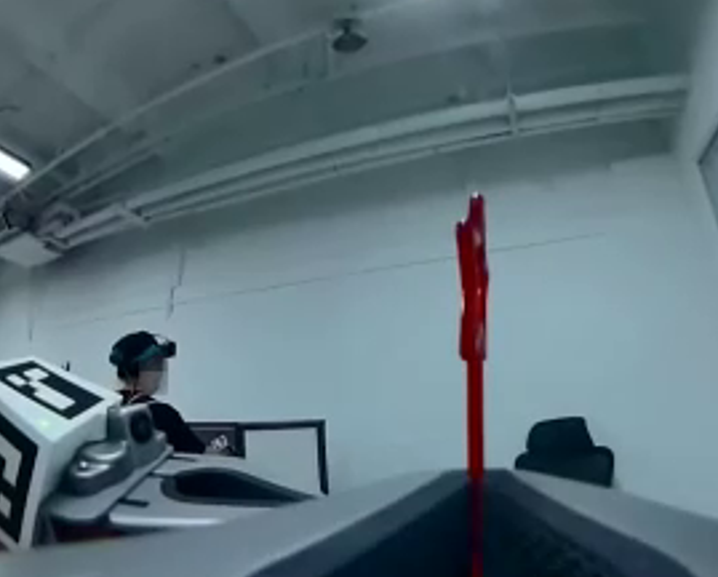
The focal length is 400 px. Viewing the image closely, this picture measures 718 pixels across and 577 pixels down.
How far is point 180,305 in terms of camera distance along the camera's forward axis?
3.32 metres

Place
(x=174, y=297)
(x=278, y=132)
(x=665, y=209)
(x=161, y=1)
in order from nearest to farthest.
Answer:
(x=665, y=209), (x=161, y=1), (x=278, y=132), (x=174, y=297)

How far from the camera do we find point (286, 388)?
266.2 centimetres

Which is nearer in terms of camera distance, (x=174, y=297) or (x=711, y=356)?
(x=711, y=356)

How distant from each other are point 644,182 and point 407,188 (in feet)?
5.01

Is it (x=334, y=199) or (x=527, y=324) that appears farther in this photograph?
(x=334, y=199)

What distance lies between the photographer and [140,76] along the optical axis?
2.88 m

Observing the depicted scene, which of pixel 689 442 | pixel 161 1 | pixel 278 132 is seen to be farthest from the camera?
pixel 278 132

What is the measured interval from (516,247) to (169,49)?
9.164 feet

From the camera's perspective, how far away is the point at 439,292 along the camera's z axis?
7.722 feet

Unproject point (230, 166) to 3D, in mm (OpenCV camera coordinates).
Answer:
(-841, -763, 2574)

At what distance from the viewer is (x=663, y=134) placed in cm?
192.1

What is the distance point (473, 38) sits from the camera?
202.6cm

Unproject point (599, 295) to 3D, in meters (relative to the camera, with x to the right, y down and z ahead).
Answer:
(1.280, 0.048, 1.905)

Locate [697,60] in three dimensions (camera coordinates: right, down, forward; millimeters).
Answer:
(1550, -1109, 1294)

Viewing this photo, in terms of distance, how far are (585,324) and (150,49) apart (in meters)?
3.45

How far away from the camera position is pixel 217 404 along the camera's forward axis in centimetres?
288.5

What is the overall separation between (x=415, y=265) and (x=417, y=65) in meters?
1.37

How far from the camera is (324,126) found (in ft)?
9.24

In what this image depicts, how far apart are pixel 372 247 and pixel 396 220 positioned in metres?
0.23

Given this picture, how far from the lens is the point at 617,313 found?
183.3cm

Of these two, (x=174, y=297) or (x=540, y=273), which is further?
(x=174, y=297)

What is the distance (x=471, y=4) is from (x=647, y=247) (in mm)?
1763
